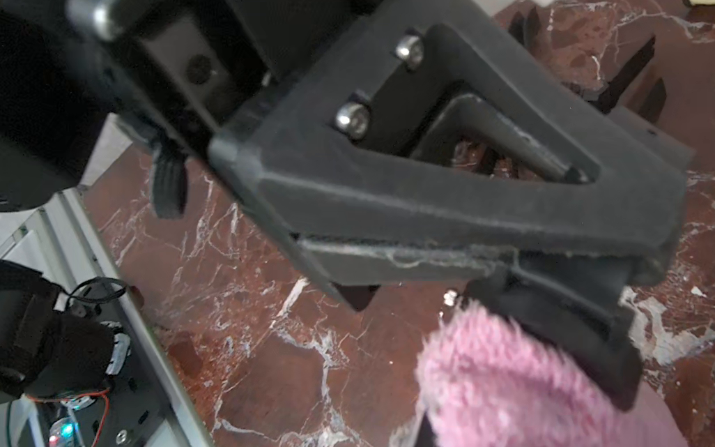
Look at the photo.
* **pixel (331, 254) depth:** 0.111 meters
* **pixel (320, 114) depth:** 0.096 meters
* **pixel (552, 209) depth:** 0.080 meters
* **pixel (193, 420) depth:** 0.441 meters
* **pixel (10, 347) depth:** 0.410 meters
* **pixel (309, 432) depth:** 0.379 meters
